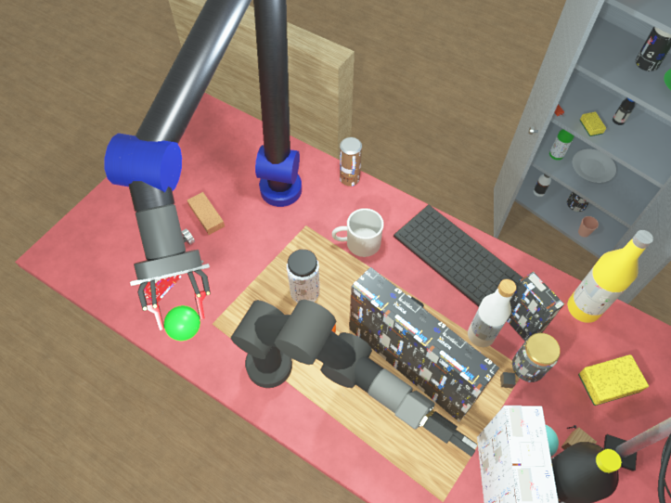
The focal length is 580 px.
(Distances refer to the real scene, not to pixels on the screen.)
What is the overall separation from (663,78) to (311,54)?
4.000ft

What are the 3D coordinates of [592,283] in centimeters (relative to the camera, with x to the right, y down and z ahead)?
(53.2, 6.6, 119.5)

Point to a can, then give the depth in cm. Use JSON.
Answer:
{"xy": [350, 161], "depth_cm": 140.6}

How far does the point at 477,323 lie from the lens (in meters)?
1.204

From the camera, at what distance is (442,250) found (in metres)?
1.377

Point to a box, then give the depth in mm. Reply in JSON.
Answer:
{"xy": [419, 344], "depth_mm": 1065}

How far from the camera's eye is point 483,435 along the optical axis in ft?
3.678

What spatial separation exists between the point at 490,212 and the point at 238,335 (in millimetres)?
1813

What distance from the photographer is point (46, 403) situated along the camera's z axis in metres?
2.150

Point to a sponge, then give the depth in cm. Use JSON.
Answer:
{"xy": [612, 380], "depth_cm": 119.1}

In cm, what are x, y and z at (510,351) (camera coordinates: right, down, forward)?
(38.3, 21.8, 126.4)

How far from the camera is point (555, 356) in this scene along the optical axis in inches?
44.90

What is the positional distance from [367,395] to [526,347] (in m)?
0.339

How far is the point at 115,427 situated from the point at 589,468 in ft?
5.673

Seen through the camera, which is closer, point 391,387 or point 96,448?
point 391,387

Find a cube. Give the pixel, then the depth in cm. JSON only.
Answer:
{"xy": [508, 380], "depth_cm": 120.4}

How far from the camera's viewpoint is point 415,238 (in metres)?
1.396

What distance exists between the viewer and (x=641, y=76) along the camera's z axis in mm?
1915

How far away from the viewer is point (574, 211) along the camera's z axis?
2.566 meters

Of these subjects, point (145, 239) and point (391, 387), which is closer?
point (145, 239)
